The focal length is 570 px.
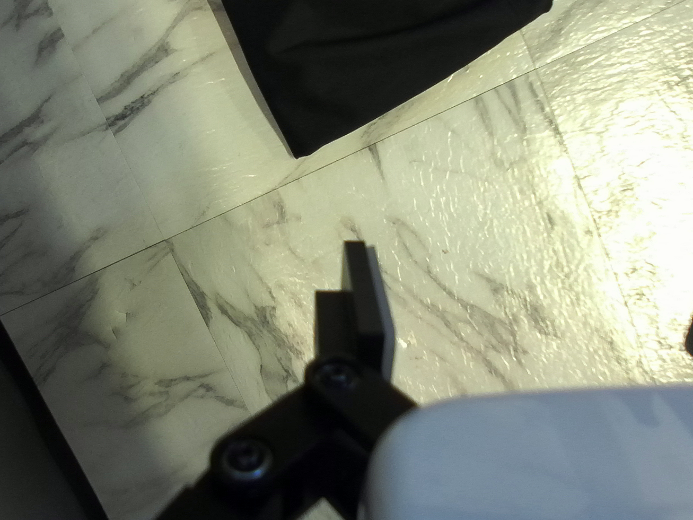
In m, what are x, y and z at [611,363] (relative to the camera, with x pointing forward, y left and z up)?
(0.470, -0.204, -0.080)

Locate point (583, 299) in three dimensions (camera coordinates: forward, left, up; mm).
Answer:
(463, -180, -31)

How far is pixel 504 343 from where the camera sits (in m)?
0.467

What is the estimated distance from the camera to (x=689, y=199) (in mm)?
454

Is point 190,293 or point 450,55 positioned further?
point 190,293

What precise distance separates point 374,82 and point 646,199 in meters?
0.221

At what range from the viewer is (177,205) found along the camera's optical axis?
446 mm

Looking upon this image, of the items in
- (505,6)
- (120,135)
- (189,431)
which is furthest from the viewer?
(189,431)

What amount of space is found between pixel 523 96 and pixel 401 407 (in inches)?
15.39

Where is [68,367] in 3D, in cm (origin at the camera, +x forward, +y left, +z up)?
(46.0, 22.9, -8.8)

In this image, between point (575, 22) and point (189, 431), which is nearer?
point (575, 22)

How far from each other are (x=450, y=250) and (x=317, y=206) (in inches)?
4.23

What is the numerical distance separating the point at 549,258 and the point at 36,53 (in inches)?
16.51

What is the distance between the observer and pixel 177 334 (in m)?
0.459

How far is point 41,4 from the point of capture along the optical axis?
0.422 meters

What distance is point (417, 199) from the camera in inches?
17.71

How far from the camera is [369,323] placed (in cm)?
11.5

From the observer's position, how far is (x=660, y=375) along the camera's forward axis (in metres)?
0.473

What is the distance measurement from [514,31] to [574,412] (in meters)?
0.387

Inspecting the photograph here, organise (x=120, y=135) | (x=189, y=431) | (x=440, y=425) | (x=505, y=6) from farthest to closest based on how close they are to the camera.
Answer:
(x=189, y=431) > (x=120, y=135) > (x=505, y=6) > (x=440, y=425)

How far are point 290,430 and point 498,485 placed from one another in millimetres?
41

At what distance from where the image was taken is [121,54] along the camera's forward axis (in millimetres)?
429

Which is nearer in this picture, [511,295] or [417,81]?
[417,81]
